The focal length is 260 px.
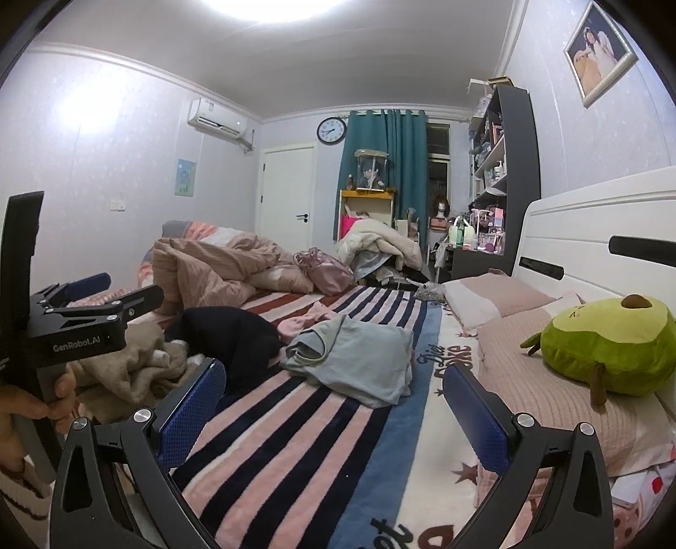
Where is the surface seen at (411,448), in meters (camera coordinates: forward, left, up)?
(0.351, -0.131, -0.261)

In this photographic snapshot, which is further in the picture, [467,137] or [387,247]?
[467,137]

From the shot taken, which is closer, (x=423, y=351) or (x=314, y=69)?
(x=423, y=351)

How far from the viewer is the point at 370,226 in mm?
2031

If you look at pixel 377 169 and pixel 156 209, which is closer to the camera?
pixel 156 209

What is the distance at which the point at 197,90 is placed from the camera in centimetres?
203.7

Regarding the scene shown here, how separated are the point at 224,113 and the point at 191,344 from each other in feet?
10.13

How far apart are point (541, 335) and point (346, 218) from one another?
275.7cm

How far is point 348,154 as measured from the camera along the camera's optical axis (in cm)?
295.3

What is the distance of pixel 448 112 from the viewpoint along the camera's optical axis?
2494 mm

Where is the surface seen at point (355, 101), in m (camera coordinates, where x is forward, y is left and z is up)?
(2.754, -0.313, 2.435)

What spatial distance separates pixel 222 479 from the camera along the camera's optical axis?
0.26 meters

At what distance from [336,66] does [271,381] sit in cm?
292.1

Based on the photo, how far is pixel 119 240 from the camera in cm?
171.2

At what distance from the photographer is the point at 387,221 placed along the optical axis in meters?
2.91

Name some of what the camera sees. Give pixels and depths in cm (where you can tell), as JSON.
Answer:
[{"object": "small pink garment", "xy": [304, 321]}, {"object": "green avocado plush", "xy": [609, 351]}, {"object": "dark navy garment", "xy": [228, 334], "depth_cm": 51.3}, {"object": "striped blanket", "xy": [296, 444], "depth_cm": 35.6}, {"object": "crumpled grey-blue garment", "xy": [359, 359], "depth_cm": 52.3}]

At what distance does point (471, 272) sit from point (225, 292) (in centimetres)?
137.5

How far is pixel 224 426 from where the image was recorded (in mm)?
371
